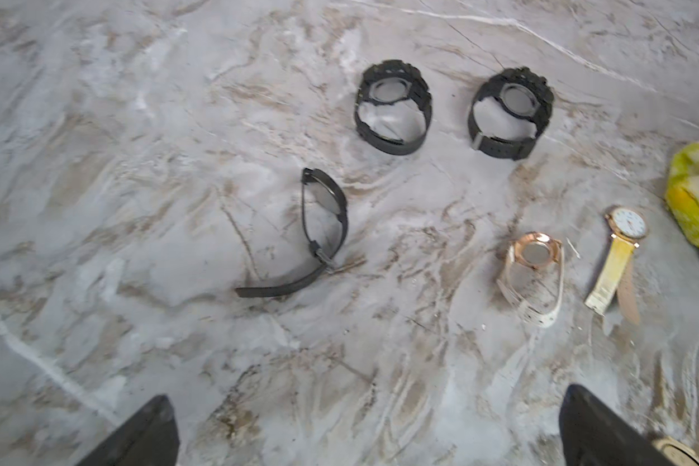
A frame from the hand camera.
- my fingertips and the watch at (x=625, y=220): how far apart?
- 32.7 centimetres
